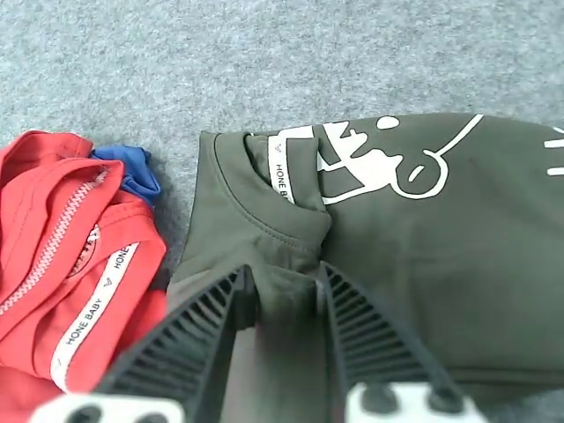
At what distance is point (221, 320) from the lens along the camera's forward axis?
0.337 feet

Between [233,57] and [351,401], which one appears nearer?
[351,401]

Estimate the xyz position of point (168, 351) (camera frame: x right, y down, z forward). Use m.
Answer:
(-0.024, 0.032, 0.091)

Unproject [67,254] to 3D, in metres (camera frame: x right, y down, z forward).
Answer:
(-0.086, 0.019, 0.168)

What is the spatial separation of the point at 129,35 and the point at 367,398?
8.77 inches

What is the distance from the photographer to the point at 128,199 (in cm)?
18.1

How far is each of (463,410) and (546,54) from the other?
0.604 ft

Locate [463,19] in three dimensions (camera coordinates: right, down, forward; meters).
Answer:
(0.092, -0.092, 0.195)

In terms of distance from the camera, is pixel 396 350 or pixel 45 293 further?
pixel 45 293

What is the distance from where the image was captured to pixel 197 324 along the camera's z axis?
0.329 feet

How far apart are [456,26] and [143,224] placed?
175 mm

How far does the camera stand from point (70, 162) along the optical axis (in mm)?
173

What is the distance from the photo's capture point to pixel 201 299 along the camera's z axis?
0.111 meters

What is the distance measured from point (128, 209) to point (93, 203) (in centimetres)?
1.4

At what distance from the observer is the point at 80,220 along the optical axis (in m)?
0.171

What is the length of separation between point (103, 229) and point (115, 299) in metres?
0.030

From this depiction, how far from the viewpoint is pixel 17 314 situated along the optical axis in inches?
6.49

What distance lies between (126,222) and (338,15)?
145mm

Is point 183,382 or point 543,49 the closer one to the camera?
point 183,382

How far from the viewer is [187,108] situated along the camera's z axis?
21.3cm

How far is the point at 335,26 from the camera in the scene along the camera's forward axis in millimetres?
204
